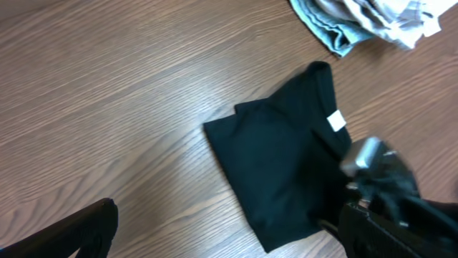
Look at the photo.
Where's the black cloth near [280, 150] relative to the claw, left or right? Right
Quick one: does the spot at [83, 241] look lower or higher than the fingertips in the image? Lower
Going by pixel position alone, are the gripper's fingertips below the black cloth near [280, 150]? Yes
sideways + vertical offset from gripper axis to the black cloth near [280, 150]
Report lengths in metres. Right: 0.077 metres, then down: 0.111 metres
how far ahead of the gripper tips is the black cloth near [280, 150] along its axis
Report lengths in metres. 0.233 metres
